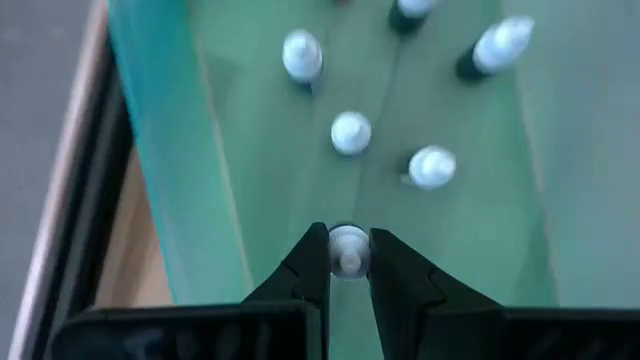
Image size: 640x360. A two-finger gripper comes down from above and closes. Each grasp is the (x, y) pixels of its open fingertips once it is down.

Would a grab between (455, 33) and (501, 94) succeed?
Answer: Yes

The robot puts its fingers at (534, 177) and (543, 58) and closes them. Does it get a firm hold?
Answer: No

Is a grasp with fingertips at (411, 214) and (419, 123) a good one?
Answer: Yes

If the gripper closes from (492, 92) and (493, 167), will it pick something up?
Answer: No

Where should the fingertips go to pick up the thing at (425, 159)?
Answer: [[415, 131], [418, 205]]

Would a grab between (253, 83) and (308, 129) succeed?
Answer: No

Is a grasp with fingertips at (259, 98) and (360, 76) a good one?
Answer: Yes

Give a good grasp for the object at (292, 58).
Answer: [[271, 85], [342, 64]]

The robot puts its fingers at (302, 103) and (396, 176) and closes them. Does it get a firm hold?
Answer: No

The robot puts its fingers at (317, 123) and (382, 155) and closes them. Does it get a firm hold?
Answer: Yes

